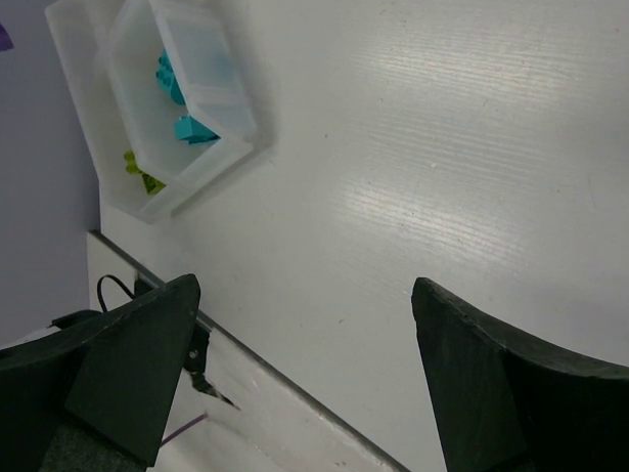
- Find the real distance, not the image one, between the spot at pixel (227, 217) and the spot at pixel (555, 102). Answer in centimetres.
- 35.8 centimetres
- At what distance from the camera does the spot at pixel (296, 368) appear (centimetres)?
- 45.7 centimetres
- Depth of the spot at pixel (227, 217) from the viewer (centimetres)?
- 49.0 centimetres
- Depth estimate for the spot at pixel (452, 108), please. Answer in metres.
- 0.291 metres
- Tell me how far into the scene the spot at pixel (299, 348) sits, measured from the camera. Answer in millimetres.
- 449 millimetres
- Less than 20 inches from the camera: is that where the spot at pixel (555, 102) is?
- yes
